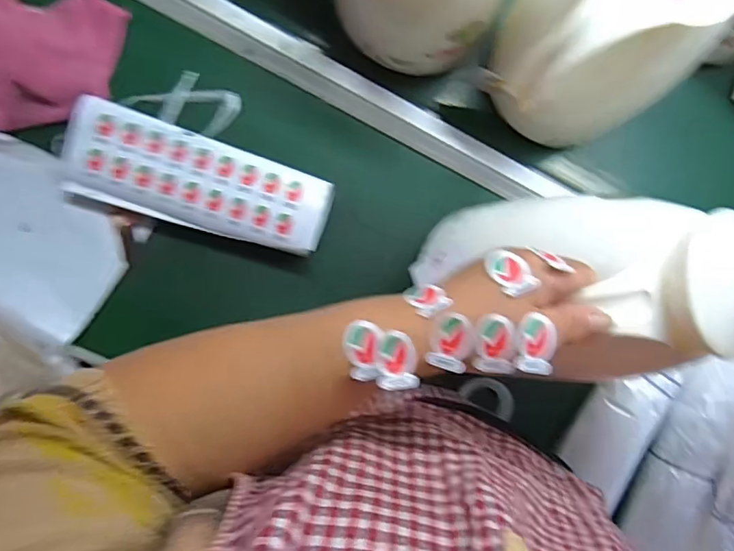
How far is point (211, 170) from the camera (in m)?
0.484
